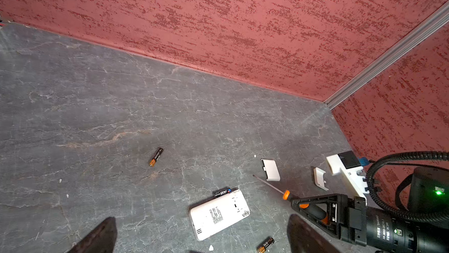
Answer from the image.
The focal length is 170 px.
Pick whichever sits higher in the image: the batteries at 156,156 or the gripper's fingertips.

the batteries at 156,156

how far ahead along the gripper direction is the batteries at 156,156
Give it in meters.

approx. 0.242 meters

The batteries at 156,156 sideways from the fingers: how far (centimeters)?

9.4 centimeters left

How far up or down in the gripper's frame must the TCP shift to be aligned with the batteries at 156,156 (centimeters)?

13.1 centimeters down

